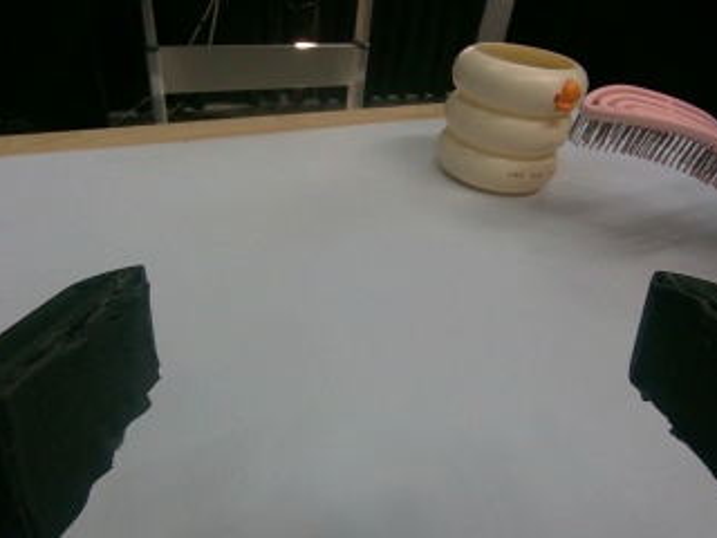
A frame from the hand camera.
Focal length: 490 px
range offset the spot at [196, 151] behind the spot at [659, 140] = 0.095 metres
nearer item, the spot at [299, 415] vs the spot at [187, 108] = the spot at [299, 415]
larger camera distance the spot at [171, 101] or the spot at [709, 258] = the spot at [171, 101]
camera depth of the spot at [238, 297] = 0.264 metres
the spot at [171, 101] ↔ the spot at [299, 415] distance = 2.100 metres
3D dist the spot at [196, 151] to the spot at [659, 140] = 0.342 metres
